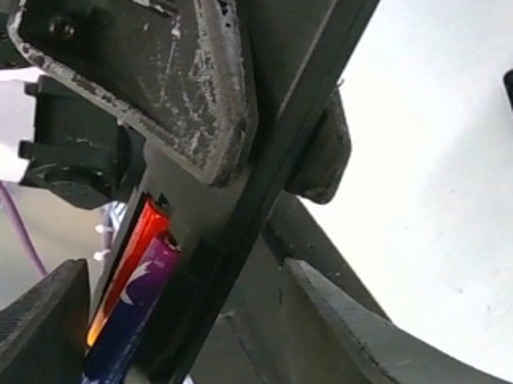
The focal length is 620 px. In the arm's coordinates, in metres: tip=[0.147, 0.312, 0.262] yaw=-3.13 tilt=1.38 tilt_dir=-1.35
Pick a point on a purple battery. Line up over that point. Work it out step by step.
Purple battery: at (110, 357)
Going straight down, the gripper lands at: (184, 269)
Gap right in the image ≈ -0.007 m
Gap up in the image ≈ -0.022 m
Image right, in the arm's axes = (cos(yaw), sin(yaw)) = (cos(-3.13), sin(-3.13)) = (-1.000, -0.012)
Image up, in the arm's axes = (-sin(yaw), cos(yaw)) = (0.012, -1.000)
Move = gap right × image right + gap up × image up = -0.007 × (-1.000, -0.012) + (-0.022) × (0.012, -1.000) = (0.007, 0.022) m
Target = tip + move = (0.147, 0.312) + (0.007, 0.022) = (0.154, 0.334) m
Distance to move = √(0.007² + 0.022²) = 0.023 m
Lined up already (within 0.02 m)? 0.023 ≥ 0.02, so no
